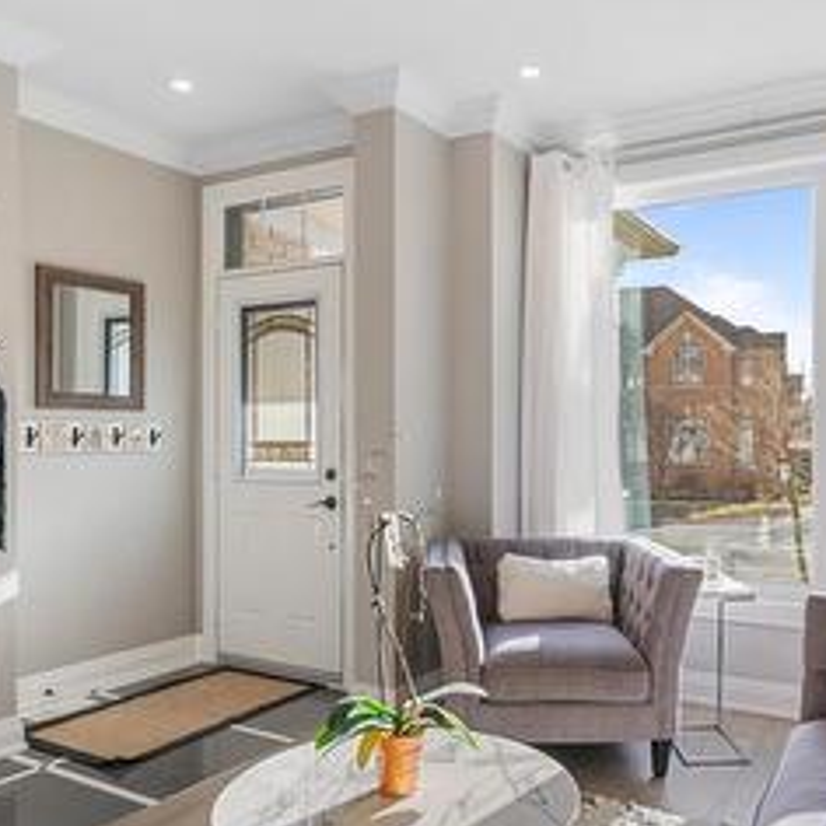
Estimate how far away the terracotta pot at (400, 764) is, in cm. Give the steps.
Edges: (401, 735), (396, 800)
Real span ≈ 13.8 cm
Apparent span = √((401 − 396)² + (800 − 735)²) = 65 px
Focal length ≈ 830 px
Distance from the camera = focal length × real span / apparent span = 830 × 13.8 / 65 = 176.2 cm
